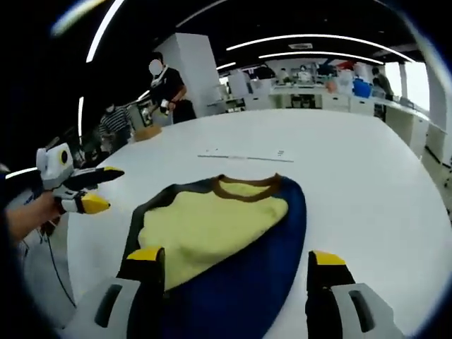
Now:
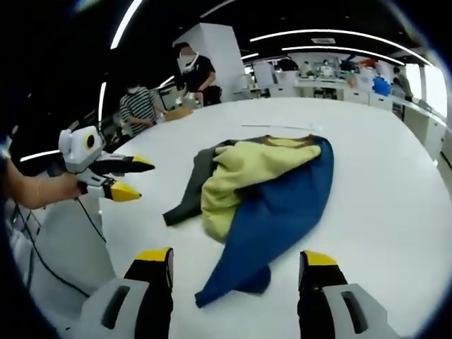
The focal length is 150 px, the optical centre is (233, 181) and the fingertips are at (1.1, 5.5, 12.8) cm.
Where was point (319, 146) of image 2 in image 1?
[285, 199]
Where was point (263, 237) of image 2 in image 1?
out of view
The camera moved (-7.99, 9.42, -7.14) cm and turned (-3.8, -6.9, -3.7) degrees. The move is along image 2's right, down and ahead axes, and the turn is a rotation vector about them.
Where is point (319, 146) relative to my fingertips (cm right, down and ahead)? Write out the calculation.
Match in image 1: (285, 199)
Lens distortion: too large to triangulate
Depth ≈ 27.2 cm
Right of the camera ≈ 18.1 cm
Down from the camera ≈ -7.4 cm
Offset = (right, down, depth) - fingertips = (18.1, -7.4, 27.2) - (1.1, 5.5, 12.8) = (17.0, -12.9, 14.4) cm
Between the fingers? no
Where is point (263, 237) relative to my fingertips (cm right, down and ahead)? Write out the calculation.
Match in image 1: out of view, so can't triangulate
Depth ≈ 15.5 cm
Right of the camera ≈ 3.3 cm
Down from the camera ≈ 6.2 cm
Offset = (right, down, depth) - fingertips = (3.3, 6.2, 15.5) - (1.1, 5.5, 12.8) = (2.2, 0.7, 2.7) cm
Between the fingers? no
